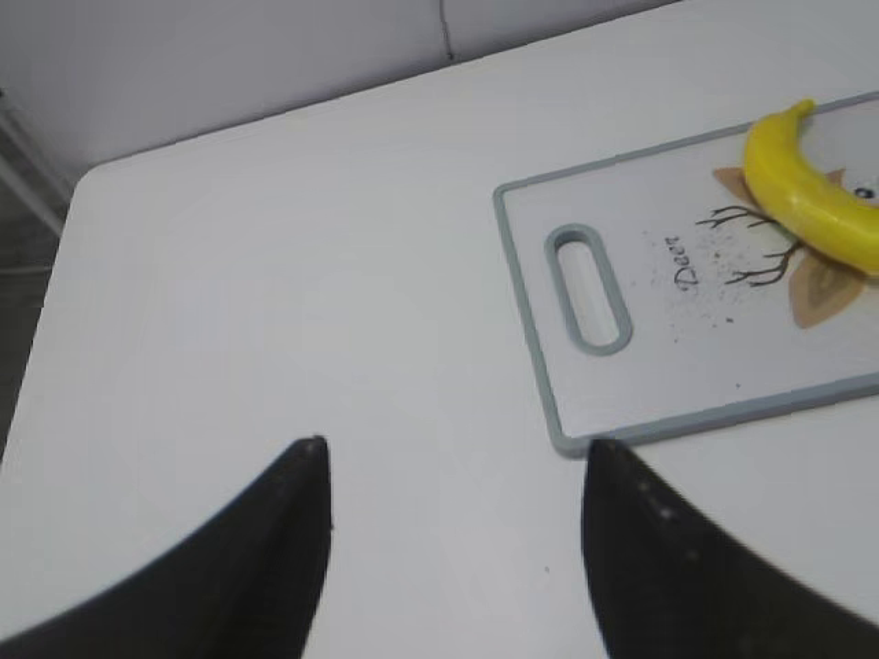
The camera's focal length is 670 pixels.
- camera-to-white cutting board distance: 414 mm
